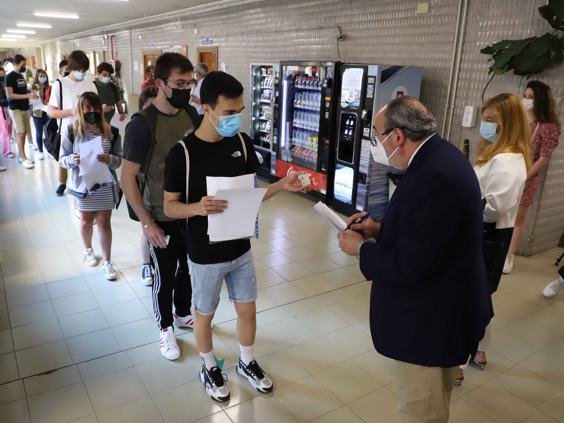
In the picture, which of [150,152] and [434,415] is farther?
[150,152]

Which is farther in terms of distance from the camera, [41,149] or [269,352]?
[41,149]

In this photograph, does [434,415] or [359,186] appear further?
[359,186]

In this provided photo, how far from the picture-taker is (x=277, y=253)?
4.59 metres

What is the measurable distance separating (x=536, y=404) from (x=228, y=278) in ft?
6.43

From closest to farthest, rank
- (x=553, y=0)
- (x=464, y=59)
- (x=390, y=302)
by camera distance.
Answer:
(x=390, y=302) → (x=553, y=0) → (x=464, y=59)

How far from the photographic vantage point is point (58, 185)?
659 cm

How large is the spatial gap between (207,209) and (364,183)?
3.90 m

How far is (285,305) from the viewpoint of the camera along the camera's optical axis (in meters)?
3.52

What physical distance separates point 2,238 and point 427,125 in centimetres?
470

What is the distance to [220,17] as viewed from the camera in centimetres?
904

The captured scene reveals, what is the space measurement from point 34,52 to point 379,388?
3318 cm

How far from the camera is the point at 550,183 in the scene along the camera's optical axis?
15.1 ft

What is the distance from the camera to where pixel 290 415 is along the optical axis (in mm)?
2358

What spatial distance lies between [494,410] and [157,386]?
196 centimetres

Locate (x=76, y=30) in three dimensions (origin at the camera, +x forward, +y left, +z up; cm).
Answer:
(1635, 798, 704)

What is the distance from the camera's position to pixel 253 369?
255 cm

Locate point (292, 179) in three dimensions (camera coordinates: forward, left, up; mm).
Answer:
(2122, -54, 161)

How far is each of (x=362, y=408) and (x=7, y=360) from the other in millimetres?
2211

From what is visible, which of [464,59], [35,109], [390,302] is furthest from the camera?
[35,109]

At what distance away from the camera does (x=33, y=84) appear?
9.49 metres

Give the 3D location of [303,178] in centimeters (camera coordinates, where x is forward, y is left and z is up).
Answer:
(211, -10, 16)

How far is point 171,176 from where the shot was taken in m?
2.04
